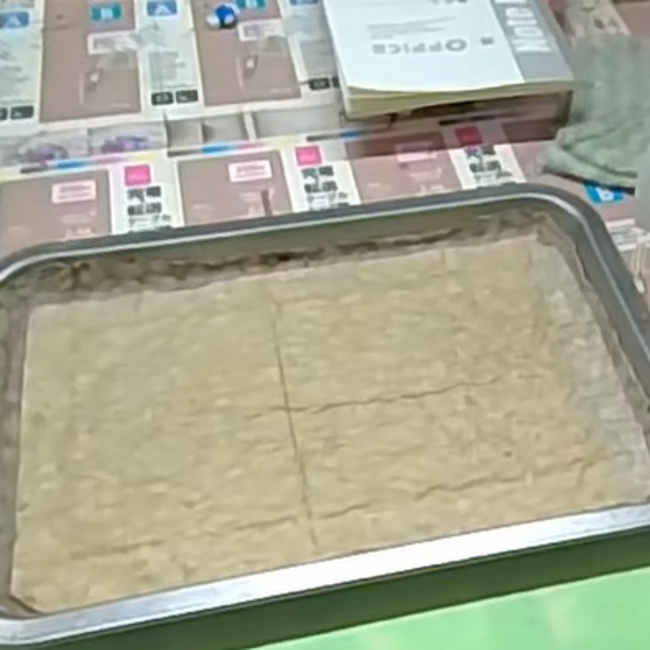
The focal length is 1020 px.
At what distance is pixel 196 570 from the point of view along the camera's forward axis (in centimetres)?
41.6

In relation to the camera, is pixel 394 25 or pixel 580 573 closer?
pixel 580 573

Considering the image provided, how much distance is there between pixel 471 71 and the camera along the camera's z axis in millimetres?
584

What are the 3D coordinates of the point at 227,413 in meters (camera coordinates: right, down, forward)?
(-0.043, 0.040, 0.469)

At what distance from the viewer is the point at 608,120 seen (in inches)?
23.30

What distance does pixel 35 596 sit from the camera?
0.410 metres

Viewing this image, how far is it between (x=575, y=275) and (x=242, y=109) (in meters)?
0.240

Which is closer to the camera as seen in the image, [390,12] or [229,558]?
[229,558]

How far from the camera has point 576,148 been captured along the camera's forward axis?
574 millimetres

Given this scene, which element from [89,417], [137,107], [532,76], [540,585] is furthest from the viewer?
[137,107]

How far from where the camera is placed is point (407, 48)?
601mm

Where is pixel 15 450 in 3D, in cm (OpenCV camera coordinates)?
(-13.2, 5.4, 45.7)

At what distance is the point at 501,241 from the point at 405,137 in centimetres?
10.6

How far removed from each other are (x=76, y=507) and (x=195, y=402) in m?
0.070

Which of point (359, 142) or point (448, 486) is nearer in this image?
point (448, 486)

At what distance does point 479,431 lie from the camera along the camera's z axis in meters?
0.453

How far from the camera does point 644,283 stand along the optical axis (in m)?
0.519

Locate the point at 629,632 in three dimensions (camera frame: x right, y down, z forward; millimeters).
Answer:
(117, 118, 383)

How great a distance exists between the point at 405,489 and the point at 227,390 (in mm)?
99

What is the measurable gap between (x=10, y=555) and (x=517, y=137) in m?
0.364

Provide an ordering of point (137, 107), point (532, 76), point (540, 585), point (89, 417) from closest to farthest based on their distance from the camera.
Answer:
point (540, 585) → point (89, 417) → point (532, 76) → point (137, 107)

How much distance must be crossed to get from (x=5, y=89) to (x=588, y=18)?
0.387 meters

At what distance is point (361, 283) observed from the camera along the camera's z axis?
0.520m
